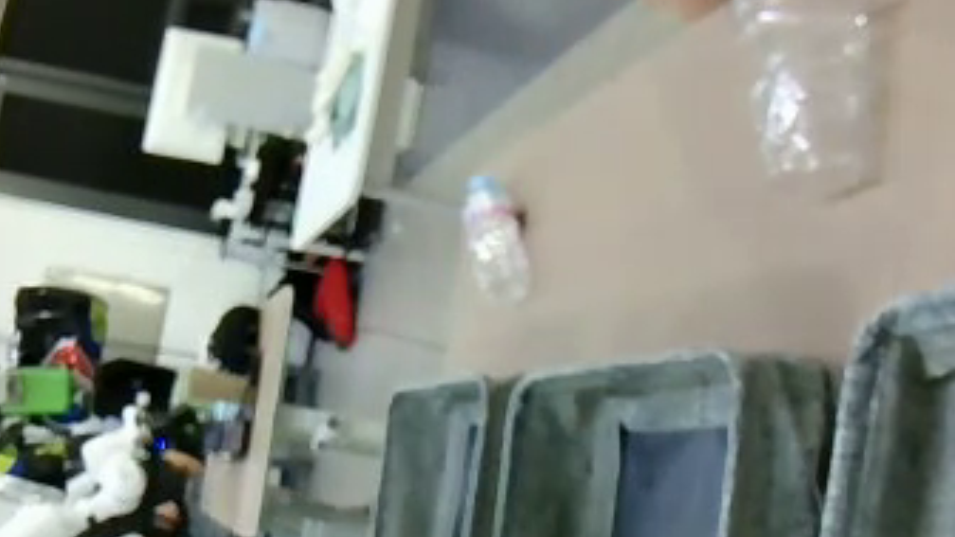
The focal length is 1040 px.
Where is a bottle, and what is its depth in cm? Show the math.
Location: (490, 217)
Edges: (482, 176), (507, 301)
Span in the image = sqrt((507 - 482)^2 + (301 - 176)^2) = 127 px
True span: about 13.3 cm
Depth = focal length * true span / span in the image = 1040 * 13.3 / 127 = 108.9 cm
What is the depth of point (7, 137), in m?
5.613
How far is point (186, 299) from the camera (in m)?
5.744
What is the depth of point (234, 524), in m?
2.536
